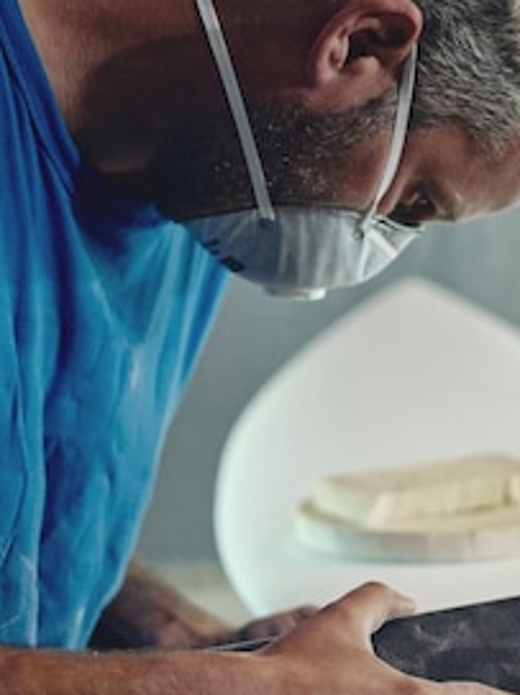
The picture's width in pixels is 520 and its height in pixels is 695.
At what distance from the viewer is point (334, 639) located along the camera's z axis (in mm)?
991

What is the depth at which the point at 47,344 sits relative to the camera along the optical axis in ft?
3.89

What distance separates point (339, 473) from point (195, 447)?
1980mm

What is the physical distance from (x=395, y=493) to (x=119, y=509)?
55 cm

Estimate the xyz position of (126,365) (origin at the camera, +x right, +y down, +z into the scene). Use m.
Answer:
(-0.11, 0.01, 1.30)

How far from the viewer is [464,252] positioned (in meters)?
4.03

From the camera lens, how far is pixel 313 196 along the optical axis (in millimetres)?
1295

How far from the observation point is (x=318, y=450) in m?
2.27

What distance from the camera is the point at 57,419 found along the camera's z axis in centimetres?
123

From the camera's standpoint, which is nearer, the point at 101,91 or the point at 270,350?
the point at 101,91

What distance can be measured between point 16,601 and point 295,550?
681 mm

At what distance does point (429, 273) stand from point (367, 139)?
9.26ft

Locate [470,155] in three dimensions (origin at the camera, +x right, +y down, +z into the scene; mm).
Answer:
(170, -155, 1292)

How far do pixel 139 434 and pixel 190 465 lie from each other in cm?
278

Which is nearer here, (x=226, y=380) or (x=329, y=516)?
(x=329, y=516)

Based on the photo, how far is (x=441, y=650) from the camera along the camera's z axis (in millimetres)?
1099

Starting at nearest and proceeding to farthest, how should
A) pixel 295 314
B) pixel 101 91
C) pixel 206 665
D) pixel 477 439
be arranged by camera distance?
pixel 206 665 → pixel 101 91 → pixel 477 439 → pixel 295 314

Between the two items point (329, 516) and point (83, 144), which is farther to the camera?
point (329, 516)

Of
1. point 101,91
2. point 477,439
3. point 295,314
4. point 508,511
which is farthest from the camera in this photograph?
point 295,314

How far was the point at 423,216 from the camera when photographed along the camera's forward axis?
137cm

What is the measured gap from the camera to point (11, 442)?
1136 mm

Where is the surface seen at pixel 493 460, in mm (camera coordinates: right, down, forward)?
(292, 141, 1981)

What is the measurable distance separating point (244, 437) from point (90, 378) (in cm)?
114
